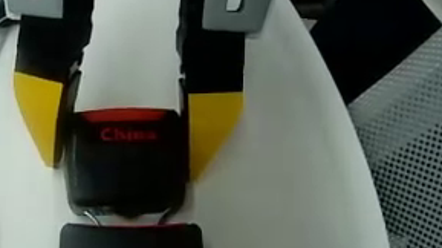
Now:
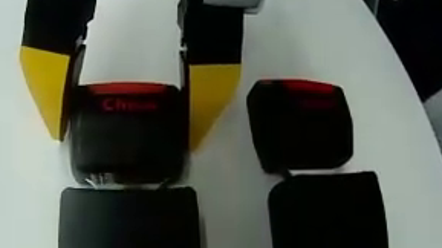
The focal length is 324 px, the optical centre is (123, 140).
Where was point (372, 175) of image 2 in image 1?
[194, 223]
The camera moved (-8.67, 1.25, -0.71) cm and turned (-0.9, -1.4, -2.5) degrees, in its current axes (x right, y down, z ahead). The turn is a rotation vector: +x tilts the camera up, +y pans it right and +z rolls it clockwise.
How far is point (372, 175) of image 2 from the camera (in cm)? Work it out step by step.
Same point in image 1: (194, 223)
Lens distortion: too large to triangulate
Depth by eye ≈ 11.5 cm
